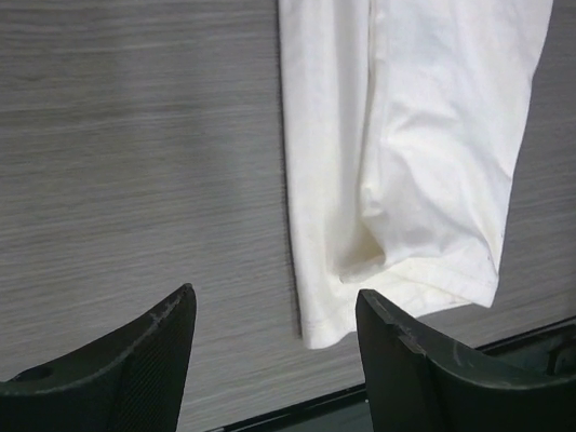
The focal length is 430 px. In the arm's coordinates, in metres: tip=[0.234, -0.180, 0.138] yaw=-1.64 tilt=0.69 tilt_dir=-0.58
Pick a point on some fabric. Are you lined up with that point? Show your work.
Fabric: at (409, 76)
Going straight down, the gripper lands at: (204, 218)
Offset right in the image ~ 0.141 m
Offset up in the image ~ 0.087 m
Image right, in the arm's axes = (cos(yaw), sin(yaw)) = (cos(-1.64), sin(-1.64)) = (-0.069, -0.998)
Image up, in the arm's axes = (-sin(yaw), cos(yaw)) = (0.998, -0.069)
Move = offset right * image right + offset up * image up = 0.141 * (-0.069, -0.998) + 0.087 * (0.998, -0.069) = (0.077, -0.147) m
Goal = tip + move = (0.234, -0.180) + (0.077, -0.147) = (0.311, -0.327) m
Distance to move = sqrt(0.077**2 + (-0.147)**2) = 0.166 m
Lined up (within 0.02 m)? 0.166 >= 0.02, so no
